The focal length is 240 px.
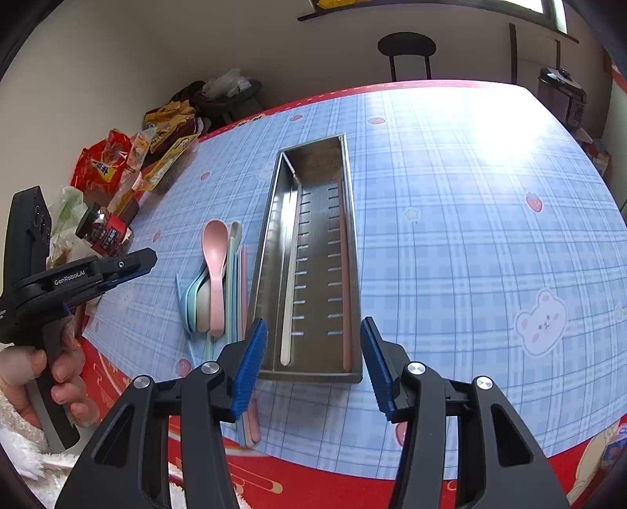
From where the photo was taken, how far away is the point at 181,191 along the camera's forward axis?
0.463 m

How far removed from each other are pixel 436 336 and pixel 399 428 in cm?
8.1

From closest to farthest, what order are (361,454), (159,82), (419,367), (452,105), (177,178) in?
(419,367)
(361,454)
(452,105)
(177,178)
(159,82)

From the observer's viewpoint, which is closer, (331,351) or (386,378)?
(386,378)

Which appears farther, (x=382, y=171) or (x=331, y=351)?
(x=382, y=171)

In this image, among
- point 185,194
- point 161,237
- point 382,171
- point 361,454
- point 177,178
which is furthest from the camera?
point 177,178

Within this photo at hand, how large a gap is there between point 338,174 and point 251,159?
0.194 meters

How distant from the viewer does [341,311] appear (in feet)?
0.704

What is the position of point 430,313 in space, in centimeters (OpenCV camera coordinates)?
(10.1, 4.5, 18.4)

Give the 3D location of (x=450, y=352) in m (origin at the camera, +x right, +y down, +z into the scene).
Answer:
(0.112, 0.075, 0.162)

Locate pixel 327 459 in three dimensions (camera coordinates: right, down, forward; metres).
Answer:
(0.013, 0.167, 0.150)

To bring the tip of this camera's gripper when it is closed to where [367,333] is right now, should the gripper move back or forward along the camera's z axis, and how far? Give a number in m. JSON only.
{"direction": "back", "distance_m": 0.026}

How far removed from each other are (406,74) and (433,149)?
95.6cm

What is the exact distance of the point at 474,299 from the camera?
174 mm

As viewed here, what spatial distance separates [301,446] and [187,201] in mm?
452

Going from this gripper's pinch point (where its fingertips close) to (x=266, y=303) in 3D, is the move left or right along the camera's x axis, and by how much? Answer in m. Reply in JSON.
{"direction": "left", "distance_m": 0.044}

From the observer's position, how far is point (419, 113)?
0.319 m

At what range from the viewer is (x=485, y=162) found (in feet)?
0.760

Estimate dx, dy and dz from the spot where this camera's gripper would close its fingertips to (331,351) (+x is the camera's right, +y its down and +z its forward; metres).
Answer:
(0.016, 0.043, 0.071)

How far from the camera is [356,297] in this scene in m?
0.174

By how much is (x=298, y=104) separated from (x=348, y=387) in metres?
0.558

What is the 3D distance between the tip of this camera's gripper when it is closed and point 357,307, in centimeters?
5.1

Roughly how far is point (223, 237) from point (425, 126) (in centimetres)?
33.8

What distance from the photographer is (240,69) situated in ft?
2.730

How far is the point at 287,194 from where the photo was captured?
0.297m

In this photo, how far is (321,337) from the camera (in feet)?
0.687

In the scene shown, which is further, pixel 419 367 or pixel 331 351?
pixel 331 351
